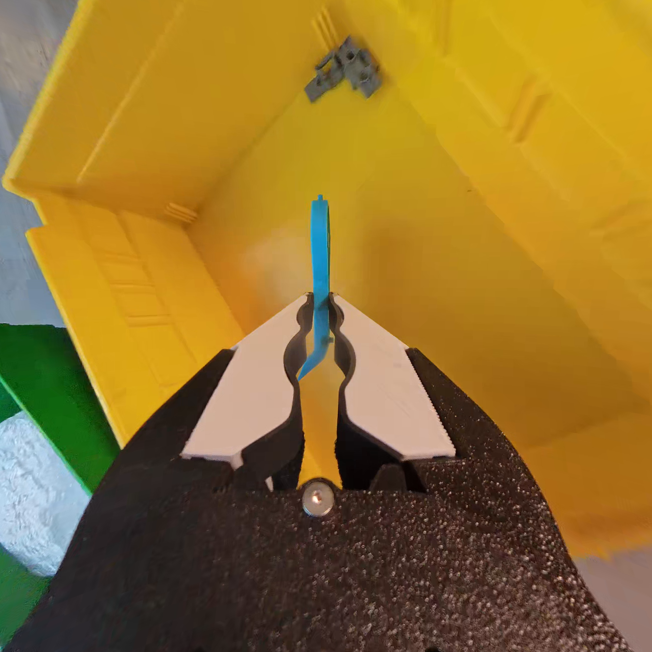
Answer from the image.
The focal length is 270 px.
greater camera distance (the surface at (634, 253), the surface at (229, 151)): surface at (229, 151)
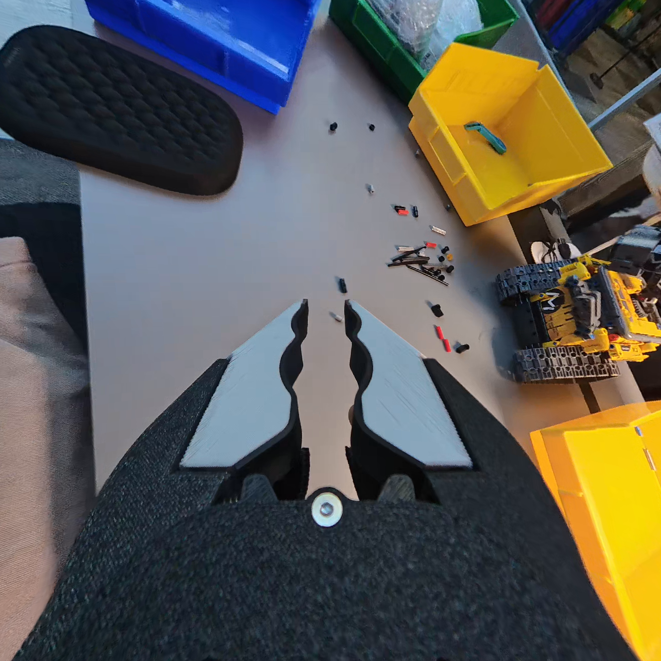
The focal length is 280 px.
greater camera distance (the surface at (511, 177), the surface at (269, 13)): surface at (511, 177)
